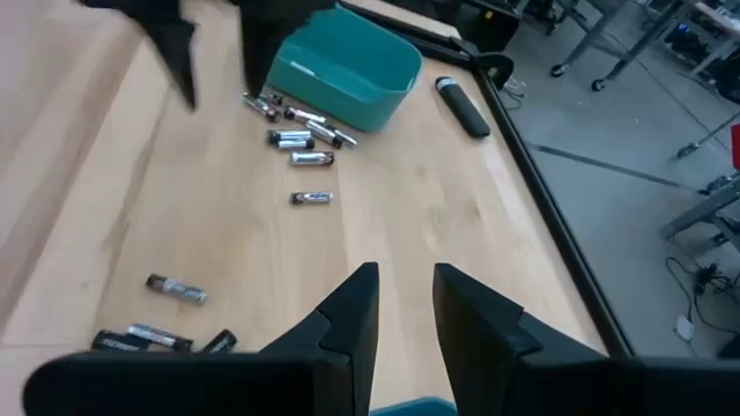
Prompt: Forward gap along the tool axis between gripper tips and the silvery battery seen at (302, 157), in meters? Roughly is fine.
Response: approximately 0.31 meters

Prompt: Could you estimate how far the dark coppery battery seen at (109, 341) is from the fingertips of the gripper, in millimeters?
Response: approximately 237 millimeters

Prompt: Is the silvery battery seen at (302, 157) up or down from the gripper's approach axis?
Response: down

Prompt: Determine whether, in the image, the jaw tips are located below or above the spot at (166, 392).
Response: above

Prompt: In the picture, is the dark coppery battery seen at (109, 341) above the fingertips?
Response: no

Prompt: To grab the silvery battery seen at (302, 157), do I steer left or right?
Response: left

